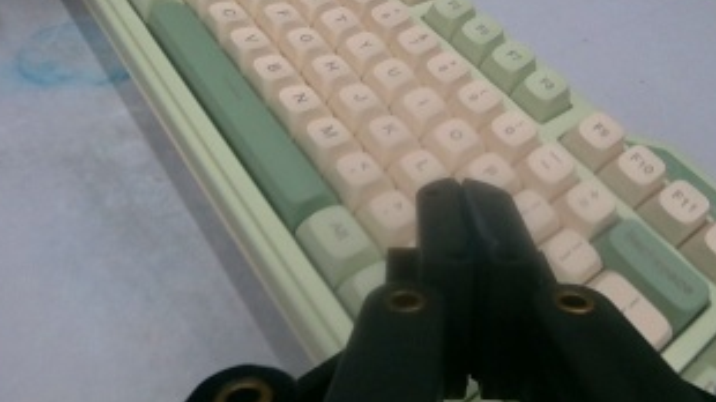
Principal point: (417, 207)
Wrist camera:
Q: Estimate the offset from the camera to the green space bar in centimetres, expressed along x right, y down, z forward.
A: [-3.8, -0.6, 15.6]
